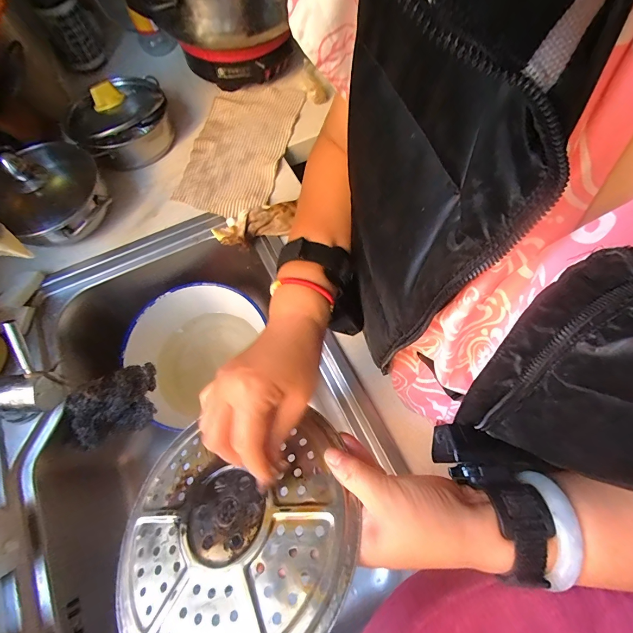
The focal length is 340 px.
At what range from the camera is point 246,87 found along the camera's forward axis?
66.9 cm

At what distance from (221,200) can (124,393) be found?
0.34 meters

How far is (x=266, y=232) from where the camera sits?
0.53 m

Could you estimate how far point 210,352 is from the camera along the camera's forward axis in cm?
66.5

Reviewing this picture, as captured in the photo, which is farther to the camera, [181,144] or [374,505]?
[181,144]

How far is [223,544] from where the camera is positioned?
251mm

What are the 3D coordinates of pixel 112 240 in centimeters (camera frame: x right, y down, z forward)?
(-32.5, -12.1, 53.3)

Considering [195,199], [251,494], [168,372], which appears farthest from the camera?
[168,372]

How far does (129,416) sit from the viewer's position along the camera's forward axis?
1.598 feet

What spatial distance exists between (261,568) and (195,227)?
469mm

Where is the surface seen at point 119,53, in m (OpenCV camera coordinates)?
(-0.420, -0.561, 0.715)

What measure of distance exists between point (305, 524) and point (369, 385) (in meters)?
0.22

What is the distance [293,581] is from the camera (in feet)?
0.73

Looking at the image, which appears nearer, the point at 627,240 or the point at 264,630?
the point at 627,240

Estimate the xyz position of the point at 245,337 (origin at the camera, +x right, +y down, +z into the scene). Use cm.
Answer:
(-14.6, 4.3, 68.9)

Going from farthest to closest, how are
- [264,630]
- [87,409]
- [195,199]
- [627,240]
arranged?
[195,199] → [87,409] → [264,630] → [627,240]

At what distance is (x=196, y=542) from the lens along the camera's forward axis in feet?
0.85

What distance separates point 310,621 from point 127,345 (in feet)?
1.62

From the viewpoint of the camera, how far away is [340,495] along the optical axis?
0.819 ft

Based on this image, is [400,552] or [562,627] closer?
[400,552]

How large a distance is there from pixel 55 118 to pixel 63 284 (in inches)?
14.52

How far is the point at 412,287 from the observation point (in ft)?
0.67

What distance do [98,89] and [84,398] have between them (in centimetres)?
47.1
